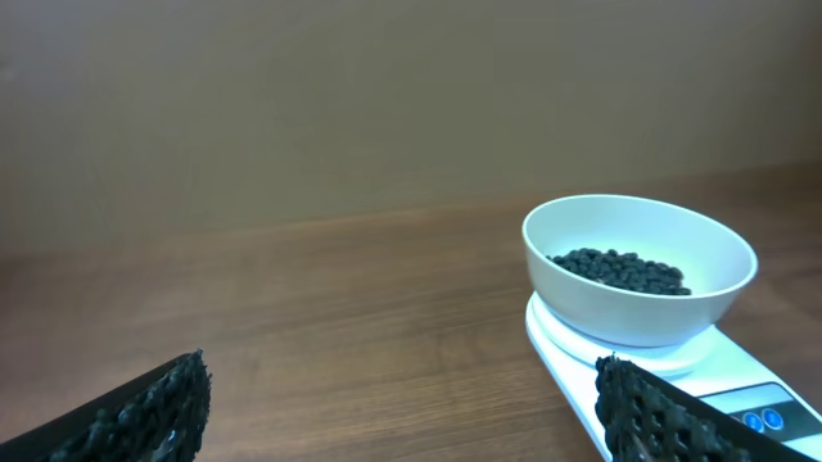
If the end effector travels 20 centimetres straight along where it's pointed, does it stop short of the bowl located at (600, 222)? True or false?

true

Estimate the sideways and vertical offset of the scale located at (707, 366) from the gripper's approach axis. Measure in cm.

22.4 centimetres right, then 15.7 centimetres down

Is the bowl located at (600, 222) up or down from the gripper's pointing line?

down

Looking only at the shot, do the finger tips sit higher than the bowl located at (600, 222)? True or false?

false

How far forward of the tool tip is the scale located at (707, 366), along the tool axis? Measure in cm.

16.6 centimetres

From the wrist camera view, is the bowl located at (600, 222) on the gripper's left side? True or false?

false

